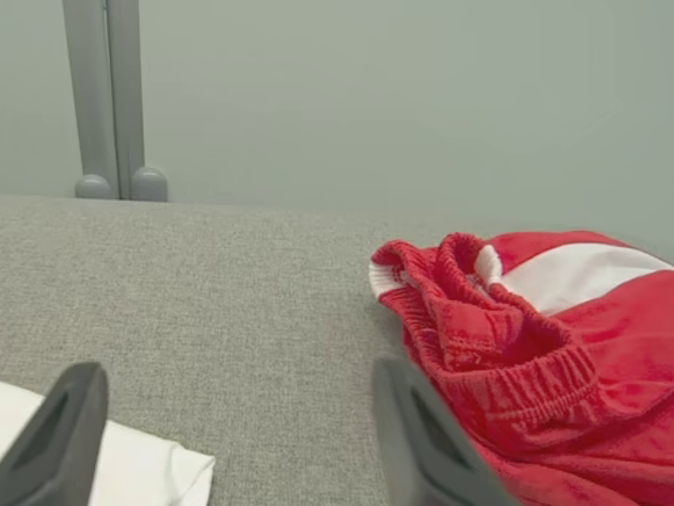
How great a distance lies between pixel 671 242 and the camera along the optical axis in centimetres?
84.4

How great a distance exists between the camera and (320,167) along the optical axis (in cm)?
73.6

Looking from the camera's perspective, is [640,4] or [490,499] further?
[640,4]

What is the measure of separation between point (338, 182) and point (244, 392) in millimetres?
515

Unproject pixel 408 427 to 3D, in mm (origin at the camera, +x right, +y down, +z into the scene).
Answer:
(10, 24, 91)

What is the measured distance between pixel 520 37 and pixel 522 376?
1.813ft

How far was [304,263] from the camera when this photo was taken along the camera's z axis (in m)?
0.348

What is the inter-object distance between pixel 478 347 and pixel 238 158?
0.527 meters

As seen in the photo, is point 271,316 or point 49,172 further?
point 49,172

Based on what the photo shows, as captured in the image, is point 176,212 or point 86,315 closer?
point 86,315

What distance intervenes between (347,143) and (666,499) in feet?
1.805

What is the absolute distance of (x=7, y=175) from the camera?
67.2 centimetres

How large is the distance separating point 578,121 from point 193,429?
0.628m

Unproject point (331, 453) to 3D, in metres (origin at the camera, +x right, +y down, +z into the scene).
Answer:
(-0.002, 0.071, 0.233)

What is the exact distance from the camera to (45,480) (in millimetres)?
73

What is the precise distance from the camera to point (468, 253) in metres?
0.286

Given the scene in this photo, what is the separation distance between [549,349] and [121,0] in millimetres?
542

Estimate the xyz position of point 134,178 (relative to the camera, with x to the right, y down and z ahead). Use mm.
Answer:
(-216, -81, 705)

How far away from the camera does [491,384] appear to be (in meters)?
0.214

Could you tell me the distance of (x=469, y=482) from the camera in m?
0.081

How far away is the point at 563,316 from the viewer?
281 millimetres

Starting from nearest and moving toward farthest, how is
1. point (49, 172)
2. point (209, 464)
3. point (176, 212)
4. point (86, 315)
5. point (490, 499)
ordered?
point (490, 499) → point (209, 464) → point (86, 315) → point (176, 212) → point (49, 172)

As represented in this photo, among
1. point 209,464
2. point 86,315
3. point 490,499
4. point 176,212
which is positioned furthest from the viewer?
point 176,212
